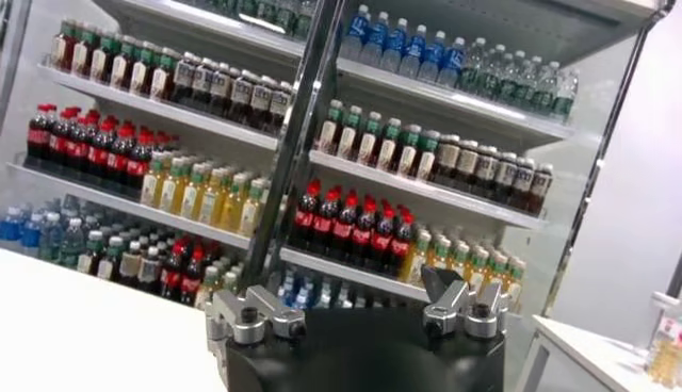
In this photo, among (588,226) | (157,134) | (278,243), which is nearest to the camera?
(278,243)

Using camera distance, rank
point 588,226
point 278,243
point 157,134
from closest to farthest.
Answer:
1. point 278,243
2. point 157,134
3. point 588,226

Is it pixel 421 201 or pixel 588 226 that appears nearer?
pixel 421 201

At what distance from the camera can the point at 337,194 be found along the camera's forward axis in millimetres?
1286

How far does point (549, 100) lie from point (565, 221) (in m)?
0.441

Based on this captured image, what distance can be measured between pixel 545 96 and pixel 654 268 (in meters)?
1.303

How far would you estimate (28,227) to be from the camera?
1.231 metres

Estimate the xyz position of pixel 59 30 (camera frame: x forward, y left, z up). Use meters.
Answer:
(1.260, 1.027, 0.610)

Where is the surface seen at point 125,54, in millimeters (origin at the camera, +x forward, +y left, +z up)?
(1240, 778, 515)

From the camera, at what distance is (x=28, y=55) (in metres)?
1.218

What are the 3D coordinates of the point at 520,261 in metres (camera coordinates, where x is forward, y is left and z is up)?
(1.279, -0.639, -0.223)

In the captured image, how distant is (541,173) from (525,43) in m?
0.524

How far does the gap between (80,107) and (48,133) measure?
0.341m

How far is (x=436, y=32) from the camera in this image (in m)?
1.419

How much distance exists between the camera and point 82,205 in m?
1.476

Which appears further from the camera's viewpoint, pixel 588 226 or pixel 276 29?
pixel 588 226

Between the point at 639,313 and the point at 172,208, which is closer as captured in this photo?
the point at 172,208

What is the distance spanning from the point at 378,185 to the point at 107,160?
40.99 inches

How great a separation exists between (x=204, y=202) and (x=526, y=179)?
1.164 metres

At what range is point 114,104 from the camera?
1.529 meters

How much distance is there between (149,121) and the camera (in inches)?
60.03

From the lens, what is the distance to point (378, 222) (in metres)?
1.274

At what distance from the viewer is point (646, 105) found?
1761 millimetres
